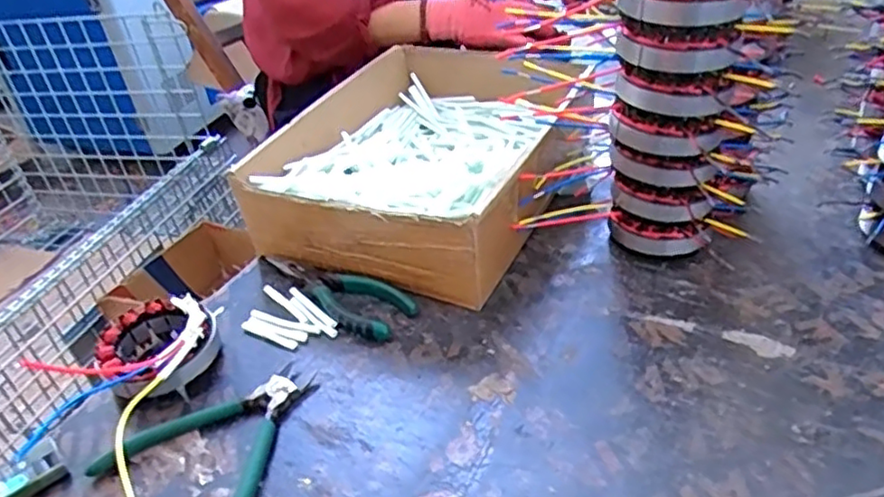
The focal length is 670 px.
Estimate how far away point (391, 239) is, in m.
0.623
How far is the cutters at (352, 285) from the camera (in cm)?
56.6
